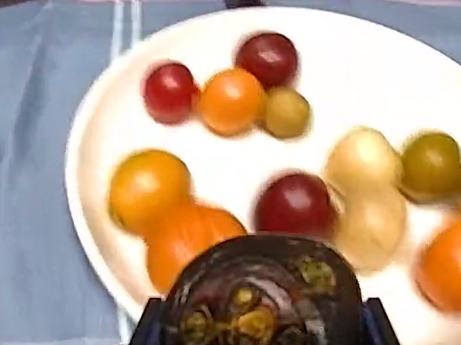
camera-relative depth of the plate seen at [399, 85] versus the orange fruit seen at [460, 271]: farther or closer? farther
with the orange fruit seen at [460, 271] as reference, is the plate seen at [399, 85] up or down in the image up
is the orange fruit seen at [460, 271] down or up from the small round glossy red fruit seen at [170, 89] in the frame down
